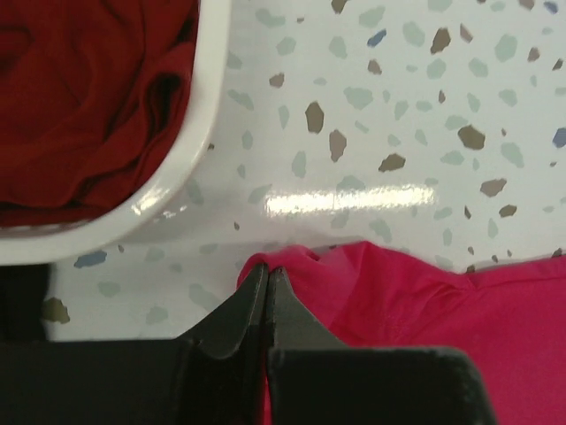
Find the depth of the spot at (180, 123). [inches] From the lens, the spot at (180, 123) is about 5.1 inches away.
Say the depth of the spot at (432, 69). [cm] The spot at (432, 69) sits 23.7 centimeters from the camera.
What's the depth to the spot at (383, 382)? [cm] Relative to the camera, the spot at (383, 382) sits at a depth of 3.2 centimeters.
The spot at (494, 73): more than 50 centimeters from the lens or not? No
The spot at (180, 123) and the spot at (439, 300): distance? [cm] The spot at (180, 123) and the spot at (439, 300) sit about 20.5 centimeters from each other.
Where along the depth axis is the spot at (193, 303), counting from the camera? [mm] In this image, the depth of the spot at (193, 303) is roughly 218 millimeters.
